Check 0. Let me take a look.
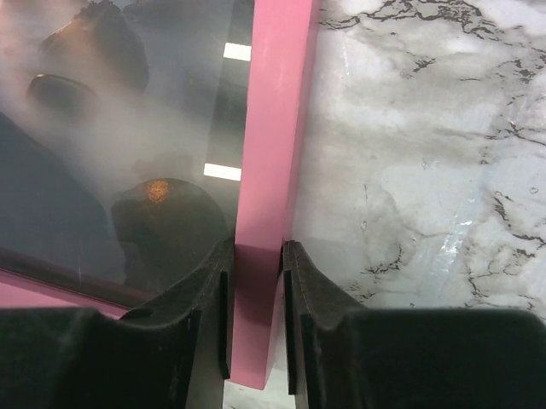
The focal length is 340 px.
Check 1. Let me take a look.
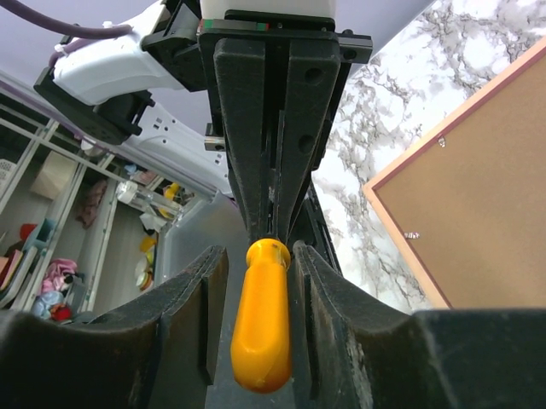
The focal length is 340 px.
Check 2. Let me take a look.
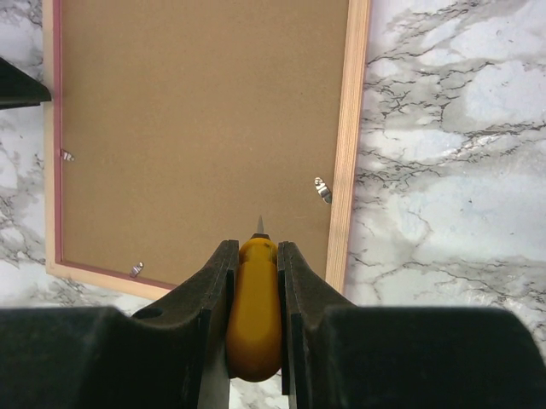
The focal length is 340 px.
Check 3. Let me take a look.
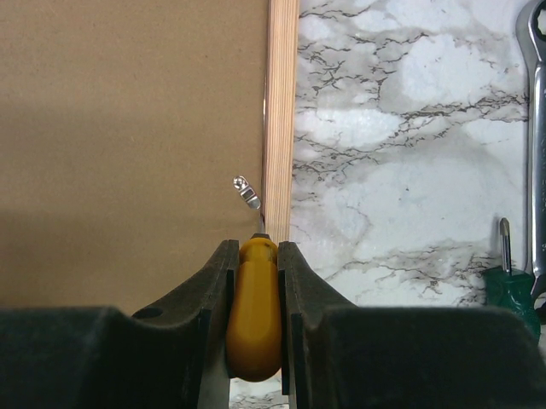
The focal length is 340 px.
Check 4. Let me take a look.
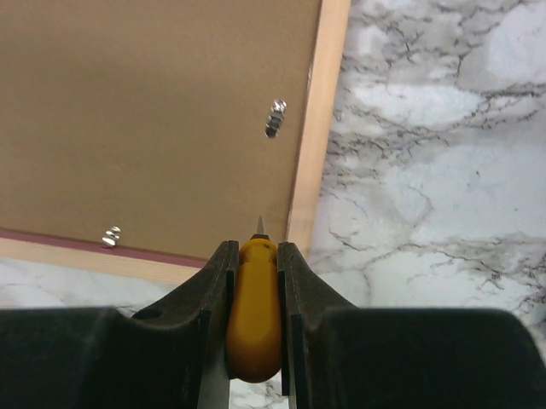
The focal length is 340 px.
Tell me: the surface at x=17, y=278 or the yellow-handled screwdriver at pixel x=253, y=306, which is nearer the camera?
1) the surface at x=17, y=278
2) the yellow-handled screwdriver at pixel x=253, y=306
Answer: 2
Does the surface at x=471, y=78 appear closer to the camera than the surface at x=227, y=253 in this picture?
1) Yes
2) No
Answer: 2
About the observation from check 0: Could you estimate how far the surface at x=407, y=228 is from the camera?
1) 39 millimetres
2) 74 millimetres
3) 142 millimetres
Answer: 3
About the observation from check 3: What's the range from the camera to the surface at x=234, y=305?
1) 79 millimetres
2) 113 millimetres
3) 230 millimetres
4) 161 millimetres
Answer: 1
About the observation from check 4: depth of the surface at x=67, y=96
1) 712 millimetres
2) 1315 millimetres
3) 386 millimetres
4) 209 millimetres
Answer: 4
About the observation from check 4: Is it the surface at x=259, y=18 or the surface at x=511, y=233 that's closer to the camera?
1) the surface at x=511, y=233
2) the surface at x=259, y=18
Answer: 2
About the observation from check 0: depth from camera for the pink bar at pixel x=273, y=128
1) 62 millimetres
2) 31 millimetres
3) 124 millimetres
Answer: 3
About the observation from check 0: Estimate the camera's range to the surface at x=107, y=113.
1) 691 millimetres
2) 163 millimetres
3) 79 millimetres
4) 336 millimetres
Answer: 2
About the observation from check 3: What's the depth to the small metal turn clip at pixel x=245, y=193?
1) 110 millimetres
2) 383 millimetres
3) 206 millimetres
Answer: 3
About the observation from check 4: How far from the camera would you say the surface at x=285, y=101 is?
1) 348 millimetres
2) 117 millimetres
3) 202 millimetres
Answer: 3
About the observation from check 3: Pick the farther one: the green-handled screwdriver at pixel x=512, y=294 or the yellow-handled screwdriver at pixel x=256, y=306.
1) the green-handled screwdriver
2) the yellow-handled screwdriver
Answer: 1
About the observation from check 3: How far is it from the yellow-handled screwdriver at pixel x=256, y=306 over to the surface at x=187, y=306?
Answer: 16 millimetres.
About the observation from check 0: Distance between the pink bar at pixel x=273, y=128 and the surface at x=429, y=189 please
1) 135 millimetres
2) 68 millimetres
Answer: 2
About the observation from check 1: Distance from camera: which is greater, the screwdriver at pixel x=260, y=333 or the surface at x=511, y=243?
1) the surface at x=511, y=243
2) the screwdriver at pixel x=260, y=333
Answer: 1
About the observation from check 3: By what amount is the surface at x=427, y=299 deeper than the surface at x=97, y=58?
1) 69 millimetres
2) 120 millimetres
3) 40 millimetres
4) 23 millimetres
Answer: 1
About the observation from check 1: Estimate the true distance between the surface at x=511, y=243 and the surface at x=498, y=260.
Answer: 24 millimetres.
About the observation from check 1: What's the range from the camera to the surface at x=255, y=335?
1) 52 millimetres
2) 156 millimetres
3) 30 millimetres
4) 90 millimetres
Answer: 4
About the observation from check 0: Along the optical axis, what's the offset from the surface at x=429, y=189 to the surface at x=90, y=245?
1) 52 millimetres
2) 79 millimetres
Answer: 1
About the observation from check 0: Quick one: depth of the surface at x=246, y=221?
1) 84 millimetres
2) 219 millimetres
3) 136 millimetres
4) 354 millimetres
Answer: 3
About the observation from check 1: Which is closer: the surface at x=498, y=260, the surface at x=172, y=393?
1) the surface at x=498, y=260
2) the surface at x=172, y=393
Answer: 2
